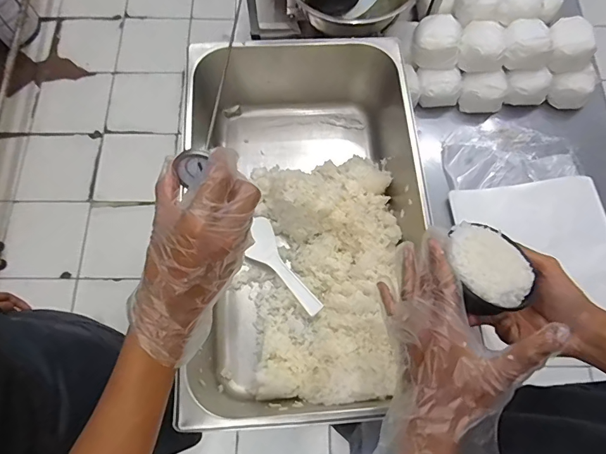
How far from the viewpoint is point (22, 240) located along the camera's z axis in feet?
5.225

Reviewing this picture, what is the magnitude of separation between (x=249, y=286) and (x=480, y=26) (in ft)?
1.907

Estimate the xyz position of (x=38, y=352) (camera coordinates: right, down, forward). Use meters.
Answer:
(-0.318, 0.151, 0.498)

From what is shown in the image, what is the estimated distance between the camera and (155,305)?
345mm

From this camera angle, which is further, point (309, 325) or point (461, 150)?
point (461, 150)

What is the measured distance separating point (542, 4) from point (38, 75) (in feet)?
6.598

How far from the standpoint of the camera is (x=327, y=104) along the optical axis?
74.6 centimetres

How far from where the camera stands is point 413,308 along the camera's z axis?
0.376 metres

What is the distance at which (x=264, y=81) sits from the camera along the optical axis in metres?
0.710

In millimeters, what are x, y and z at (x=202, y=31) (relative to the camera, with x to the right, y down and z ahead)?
(-465, -909, 1922)

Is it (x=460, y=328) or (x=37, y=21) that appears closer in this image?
(x=460, y=328)

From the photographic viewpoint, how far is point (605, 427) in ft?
1.142

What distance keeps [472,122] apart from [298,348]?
506 millimetres

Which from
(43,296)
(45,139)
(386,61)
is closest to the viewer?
(386,61)

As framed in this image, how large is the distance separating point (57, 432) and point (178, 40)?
1.903 meters

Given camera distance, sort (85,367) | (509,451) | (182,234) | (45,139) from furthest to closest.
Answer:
(45,139) > (85,367) > (509,451) > (182,234)

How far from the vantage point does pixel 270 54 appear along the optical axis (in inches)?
26.60

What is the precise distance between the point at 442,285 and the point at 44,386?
1.445ft

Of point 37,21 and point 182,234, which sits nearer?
point 182,234

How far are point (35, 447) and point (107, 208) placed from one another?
53.79 inches

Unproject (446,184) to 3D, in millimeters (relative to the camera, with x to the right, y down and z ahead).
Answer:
(244, -73, 703)

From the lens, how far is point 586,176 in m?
0.709

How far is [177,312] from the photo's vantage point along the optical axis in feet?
1.155
